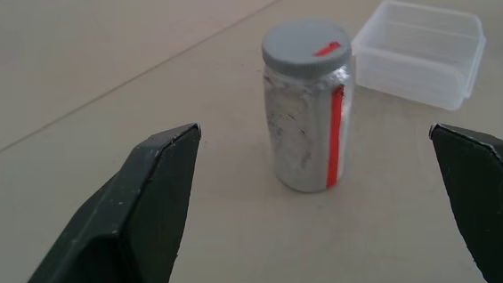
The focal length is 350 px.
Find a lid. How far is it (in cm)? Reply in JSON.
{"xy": [305, 47], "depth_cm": 19.4}
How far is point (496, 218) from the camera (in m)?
0.073
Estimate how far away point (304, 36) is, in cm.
20.2
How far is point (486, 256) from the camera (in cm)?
7.6
